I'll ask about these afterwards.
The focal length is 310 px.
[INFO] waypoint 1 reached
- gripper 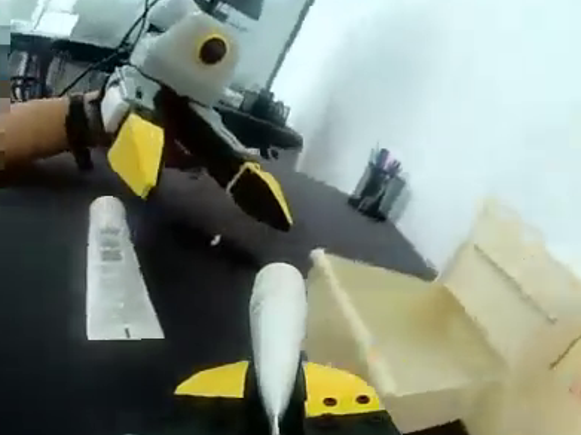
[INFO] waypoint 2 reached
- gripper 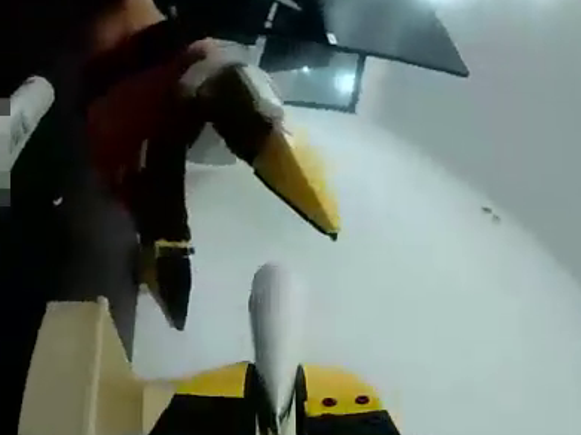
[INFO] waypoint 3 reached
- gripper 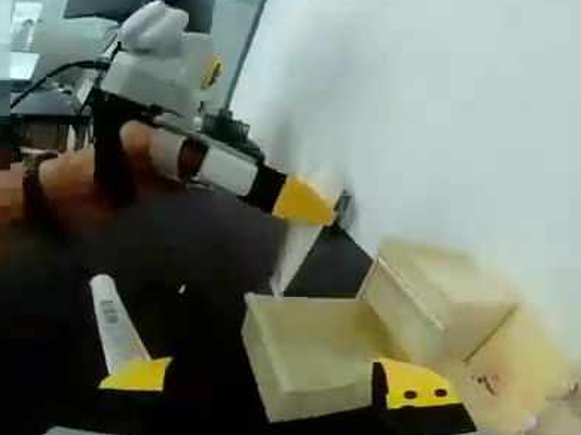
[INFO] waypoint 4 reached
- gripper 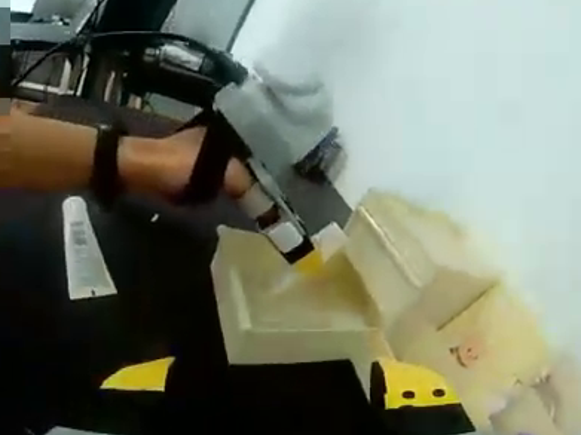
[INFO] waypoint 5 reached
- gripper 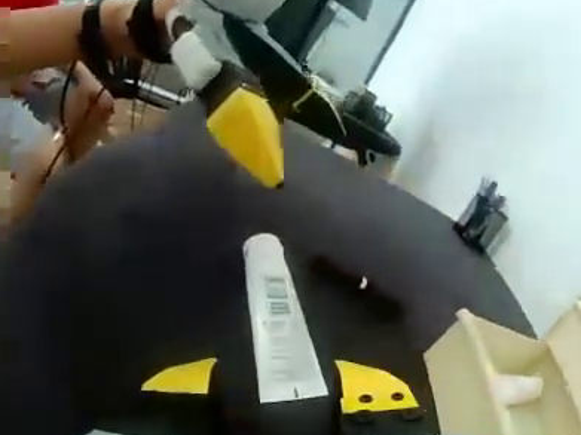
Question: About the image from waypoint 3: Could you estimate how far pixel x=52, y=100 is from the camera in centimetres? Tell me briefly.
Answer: Pixel x=52, y=100 has a depth from the camera of 62.7 centimeters.

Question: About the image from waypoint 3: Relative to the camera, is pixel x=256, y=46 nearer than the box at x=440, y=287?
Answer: nope

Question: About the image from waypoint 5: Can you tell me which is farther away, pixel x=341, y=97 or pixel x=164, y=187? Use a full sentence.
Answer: Of the two, pixel x=341, y=97 and pixel x=164, y=187, the farther is pixel x=341, y=97.

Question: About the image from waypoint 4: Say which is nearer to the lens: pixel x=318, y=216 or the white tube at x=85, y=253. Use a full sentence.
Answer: Of pixel x=318, y=216 and the white tube at x=85, y=253, the camera is closer to the white tube at x=85, y=253.

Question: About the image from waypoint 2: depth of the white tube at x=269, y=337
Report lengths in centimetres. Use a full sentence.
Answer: Seen from the camera, the white tube at x=269, y=337 lies at a depth of 11.1 centimeters.

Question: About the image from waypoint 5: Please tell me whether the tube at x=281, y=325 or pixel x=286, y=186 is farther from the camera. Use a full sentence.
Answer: Of the tube at x=281, y=325 and pixel x=286, y=186, the more remote from the camera is pixel x=286, y=186.

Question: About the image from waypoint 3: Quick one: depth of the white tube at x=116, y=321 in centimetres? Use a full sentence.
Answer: The camera depth at the white tube at x=116, y=321 is 26.0 centimeters.

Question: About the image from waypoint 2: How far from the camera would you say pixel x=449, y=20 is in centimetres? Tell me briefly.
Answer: In camera coordinates, pixel x=449, y=20 has a depth of 164.1 centimeters.

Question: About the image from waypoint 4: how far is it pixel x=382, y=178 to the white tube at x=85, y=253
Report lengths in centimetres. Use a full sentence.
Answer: The direct distance between pixel x=382, y=178 and the white tube at x=85, y=253 works out to 54.5 centimeters.

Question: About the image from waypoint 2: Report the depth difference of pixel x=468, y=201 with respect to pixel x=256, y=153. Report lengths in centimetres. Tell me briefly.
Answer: The range offset of pixel x=468, y=201 beyond pixel x=256, y=153 is 132.6 centimeters.

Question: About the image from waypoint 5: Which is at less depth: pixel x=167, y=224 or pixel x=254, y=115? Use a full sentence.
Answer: Comparing how far pixel x=167, y=224 and pixel x=254, y=115 are from the camera, the nearer is pixel x=254, y=115.

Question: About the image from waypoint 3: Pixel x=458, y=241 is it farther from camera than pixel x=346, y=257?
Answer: nope

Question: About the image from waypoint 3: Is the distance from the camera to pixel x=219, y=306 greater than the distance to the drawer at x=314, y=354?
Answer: yep

